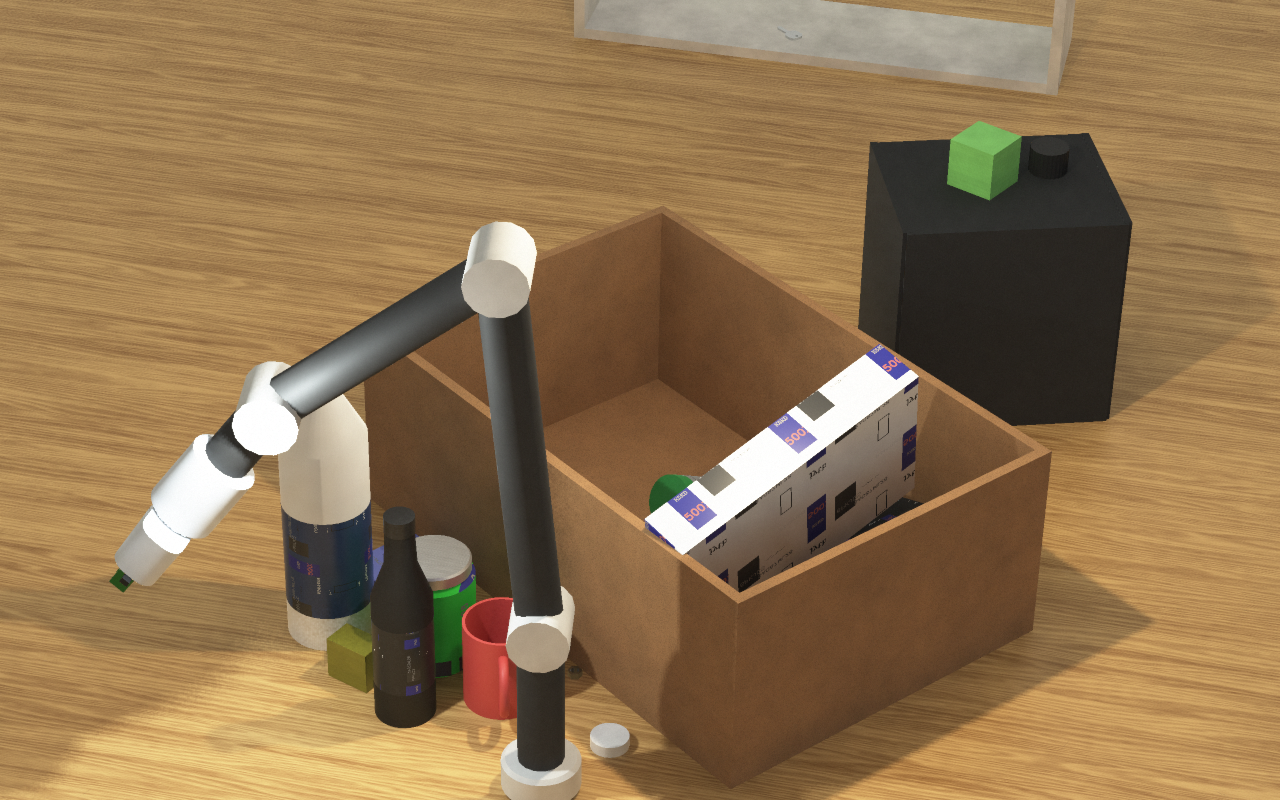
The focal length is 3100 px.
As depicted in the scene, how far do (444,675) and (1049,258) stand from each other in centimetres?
81.0

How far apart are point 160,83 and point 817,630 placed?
5.139ft

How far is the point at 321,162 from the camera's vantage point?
12.850 ft

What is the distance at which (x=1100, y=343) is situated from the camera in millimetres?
3395

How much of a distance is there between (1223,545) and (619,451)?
0.66m

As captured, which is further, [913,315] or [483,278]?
[913,315]

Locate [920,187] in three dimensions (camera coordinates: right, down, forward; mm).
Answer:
(306, -232, 3374)

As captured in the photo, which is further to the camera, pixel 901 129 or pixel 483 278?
pixel 901 129

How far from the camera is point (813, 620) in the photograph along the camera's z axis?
288.7cm

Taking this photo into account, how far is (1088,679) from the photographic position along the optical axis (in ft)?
10.07

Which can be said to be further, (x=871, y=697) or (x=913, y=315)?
(x=913, y=315)

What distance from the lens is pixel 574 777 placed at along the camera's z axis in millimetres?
2892

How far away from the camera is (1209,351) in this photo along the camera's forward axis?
11.738ft

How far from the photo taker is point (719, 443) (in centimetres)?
340.0

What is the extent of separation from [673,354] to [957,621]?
22.49 inches

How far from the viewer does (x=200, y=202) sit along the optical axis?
3828mm

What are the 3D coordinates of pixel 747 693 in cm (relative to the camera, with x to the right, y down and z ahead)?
(10.0, 27.2, 287.2)
